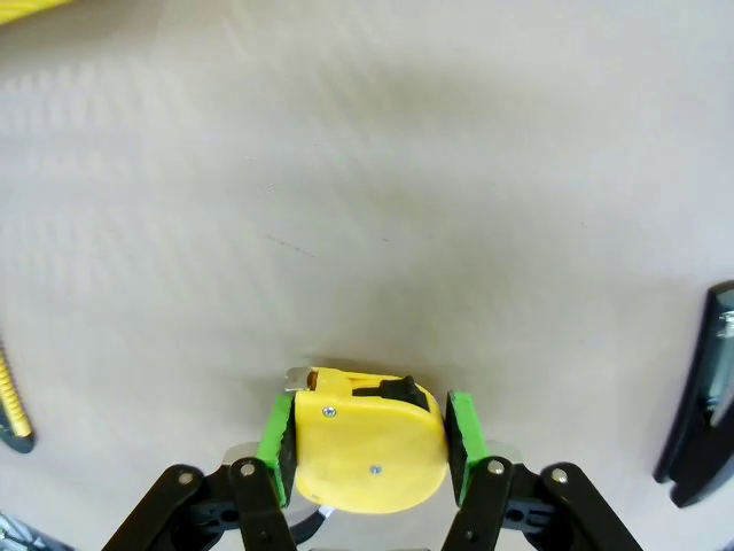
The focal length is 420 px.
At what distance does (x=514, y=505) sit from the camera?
0.090 m

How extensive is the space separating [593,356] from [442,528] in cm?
11.9

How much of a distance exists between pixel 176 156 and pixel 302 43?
57 millimetres

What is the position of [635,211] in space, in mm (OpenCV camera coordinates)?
(101, -28, 133)

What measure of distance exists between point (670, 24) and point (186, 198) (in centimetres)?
19.4

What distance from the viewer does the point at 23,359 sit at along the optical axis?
159 millimetres

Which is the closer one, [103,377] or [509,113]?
[509,113]

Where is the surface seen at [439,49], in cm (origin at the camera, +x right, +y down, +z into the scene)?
(2.3, -7.4, 11.5)

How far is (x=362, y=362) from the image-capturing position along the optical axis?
154 mm

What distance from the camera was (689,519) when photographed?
211mm

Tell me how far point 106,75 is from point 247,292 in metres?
0.098

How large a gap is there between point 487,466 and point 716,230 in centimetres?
14.5

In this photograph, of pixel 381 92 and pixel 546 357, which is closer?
pixel 381 92

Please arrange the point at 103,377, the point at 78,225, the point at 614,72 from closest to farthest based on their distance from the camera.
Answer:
the point at 614,72 < the point at 78,225 < the point at 103,377

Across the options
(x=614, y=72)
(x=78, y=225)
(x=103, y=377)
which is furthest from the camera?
(x=103, y=377)

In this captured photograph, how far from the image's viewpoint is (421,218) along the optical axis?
0.443ft

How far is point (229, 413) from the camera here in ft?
0.540

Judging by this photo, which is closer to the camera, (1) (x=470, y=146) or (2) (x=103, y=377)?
(1) (x=470, y=146)

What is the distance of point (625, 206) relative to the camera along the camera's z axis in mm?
132

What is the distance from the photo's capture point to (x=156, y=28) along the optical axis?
110 mm

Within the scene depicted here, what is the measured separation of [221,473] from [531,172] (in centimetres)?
13.1

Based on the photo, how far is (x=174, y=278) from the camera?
0.143 m

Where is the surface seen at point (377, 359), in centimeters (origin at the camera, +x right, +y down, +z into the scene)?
(0.4, 2.8, 15.4)
